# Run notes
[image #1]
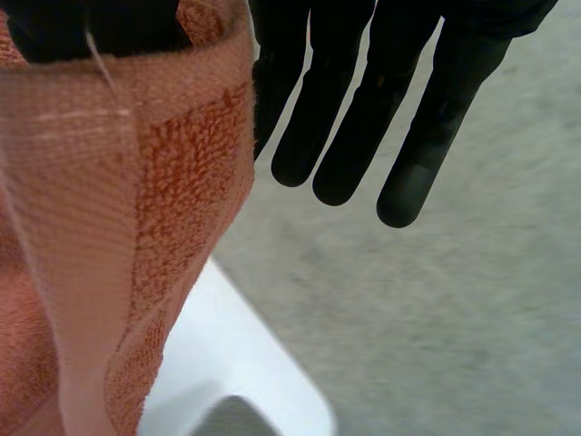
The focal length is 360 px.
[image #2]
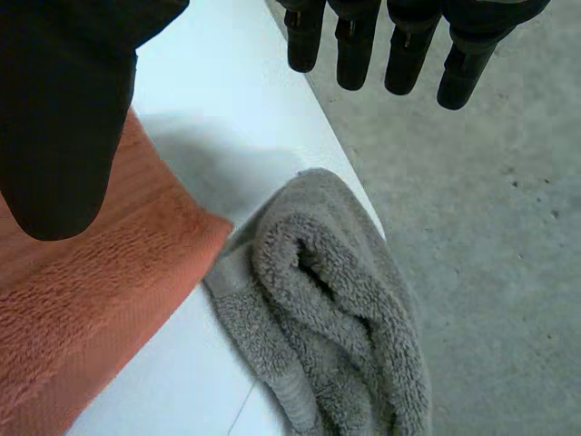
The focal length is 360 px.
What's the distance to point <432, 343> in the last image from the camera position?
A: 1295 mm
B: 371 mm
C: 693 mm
C
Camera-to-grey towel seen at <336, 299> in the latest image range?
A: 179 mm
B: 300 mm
A
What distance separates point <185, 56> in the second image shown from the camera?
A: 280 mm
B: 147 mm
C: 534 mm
A
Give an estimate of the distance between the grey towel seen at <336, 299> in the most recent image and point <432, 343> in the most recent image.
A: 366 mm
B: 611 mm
B
